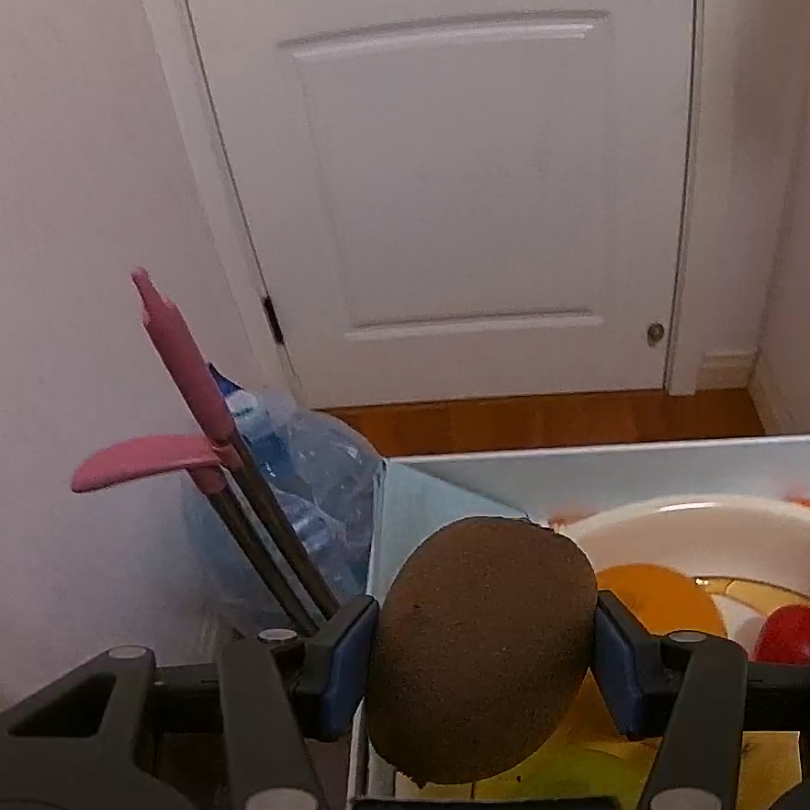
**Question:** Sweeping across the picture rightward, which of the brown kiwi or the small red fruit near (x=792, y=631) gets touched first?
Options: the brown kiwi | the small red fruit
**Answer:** the brown kiwi

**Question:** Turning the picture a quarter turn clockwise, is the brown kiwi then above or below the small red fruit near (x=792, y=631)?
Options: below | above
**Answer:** above

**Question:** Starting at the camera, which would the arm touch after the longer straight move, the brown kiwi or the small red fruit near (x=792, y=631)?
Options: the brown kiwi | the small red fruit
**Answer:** the small red fruit

